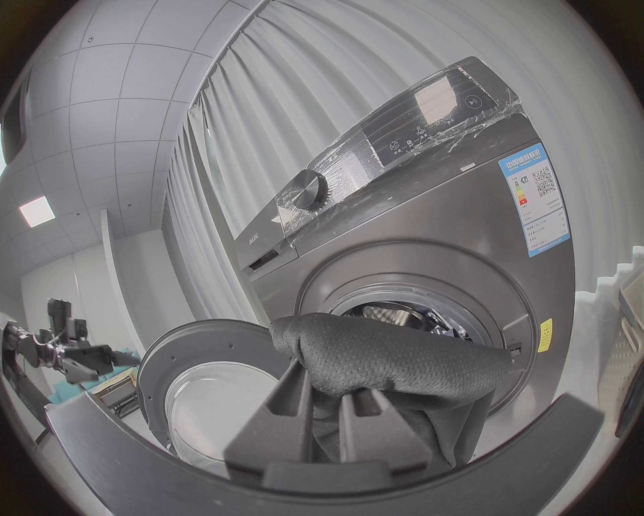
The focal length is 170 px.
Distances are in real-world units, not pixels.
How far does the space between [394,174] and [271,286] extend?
13.03 inches

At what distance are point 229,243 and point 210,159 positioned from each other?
2.608 feet

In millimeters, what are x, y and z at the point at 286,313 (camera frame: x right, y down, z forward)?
(-85, 130, 390)

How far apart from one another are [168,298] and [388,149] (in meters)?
4.416

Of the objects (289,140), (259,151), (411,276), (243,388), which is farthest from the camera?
(259,151)

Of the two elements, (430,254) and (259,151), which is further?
(259,151)

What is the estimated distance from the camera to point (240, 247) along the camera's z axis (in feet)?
1.347

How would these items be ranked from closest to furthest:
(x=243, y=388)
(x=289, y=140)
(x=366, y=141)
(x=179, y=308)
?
(x=366, y=141), (x=243, y=388), (x=289, y=140), (x=179, y=308)

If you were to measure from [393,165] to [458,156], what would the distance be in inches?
2.87

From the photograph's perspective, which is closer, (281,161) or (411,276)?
(411,276)

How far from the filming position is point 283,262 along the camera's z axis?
13.16 inches

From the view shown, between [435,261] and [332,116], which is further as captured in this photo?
[332,116]

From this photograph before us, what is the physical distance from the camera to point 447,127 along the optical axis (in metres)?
0.130

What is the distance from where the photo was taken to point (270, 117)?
0.875 m

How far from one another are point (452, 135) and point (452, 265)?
0.147m

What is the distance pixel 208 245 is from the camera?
141.4cm

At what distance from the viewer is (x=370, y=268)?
25.0 cm

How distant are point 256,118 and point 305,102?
412mm

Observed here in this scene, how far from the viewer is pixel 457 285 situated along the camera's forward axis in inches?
7.31

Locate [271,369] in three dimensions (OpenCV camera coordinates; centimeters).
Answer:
(-10.9, 24.0, 32.4)

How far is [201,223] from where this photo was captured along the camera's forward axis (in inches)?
55.18

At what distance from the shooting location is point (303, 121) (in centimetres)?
77.7

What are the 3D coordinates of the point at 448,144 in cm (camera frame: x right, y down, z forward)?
(13.0, -11.7, 13.7)
